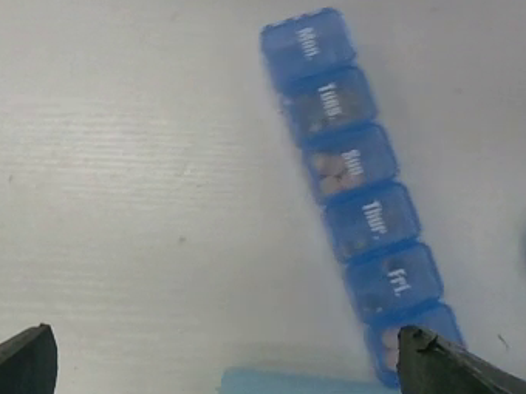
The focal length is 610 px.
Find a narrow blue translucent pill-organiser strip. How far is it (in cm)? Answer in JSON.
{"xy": [393, 281], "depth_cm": 26.2}
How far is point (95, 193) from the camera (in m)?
0.281
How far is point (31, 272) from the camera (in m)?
0.276
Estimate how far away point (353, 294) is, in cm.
26.1
